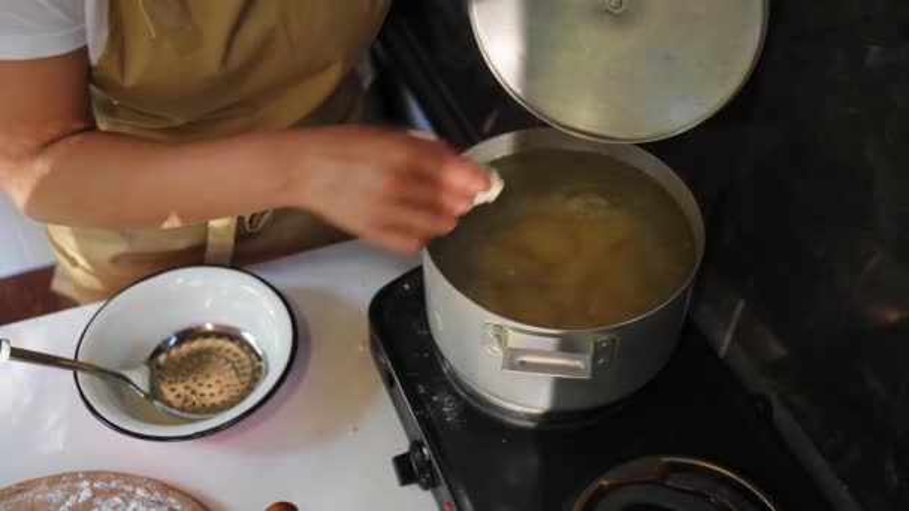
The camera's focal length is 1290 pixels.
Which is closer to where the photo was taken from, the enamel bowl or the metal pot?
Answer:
the metal pot
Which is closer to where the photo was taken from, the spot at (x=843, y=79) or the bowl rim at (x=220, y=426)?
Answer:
the spot at (x=843, y=79)
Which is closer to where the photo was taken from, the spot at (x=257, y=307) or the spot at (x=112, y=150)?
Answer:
the spot at (x=112, y=150)
